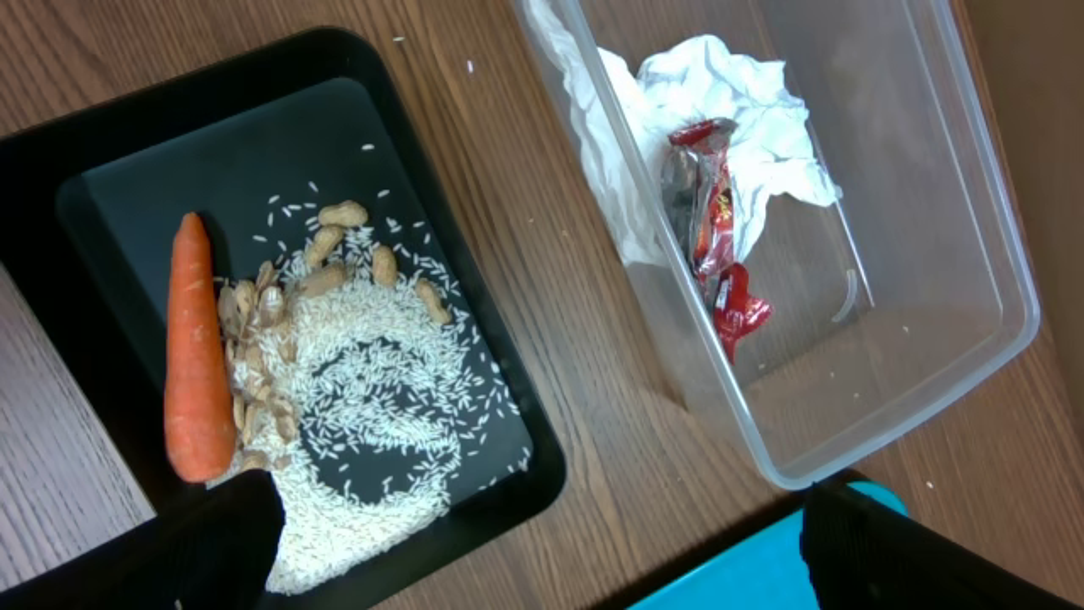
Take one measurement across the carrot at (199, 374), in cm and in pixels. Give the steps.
Physical span ≈ 13.2 cm
Edges: (199, 221), (199, 482)
Apparent span = 482 - 221 = 261 px
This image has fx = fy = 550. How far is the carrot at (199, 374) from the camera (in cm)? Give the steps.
Distance = focal length × physical span / apparent span = 550 × 13.2 / 261 = 27.8 cm
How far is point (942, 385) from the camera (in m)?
0.286
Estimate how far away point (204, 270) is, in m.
0.277
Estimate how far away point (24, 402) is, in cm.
27.1
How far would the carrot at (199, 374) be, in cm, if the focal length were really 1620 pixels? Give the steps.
Distance = focal length × physical span / apparent span = 1620 × 13.2 / 261 = 81.9 cm
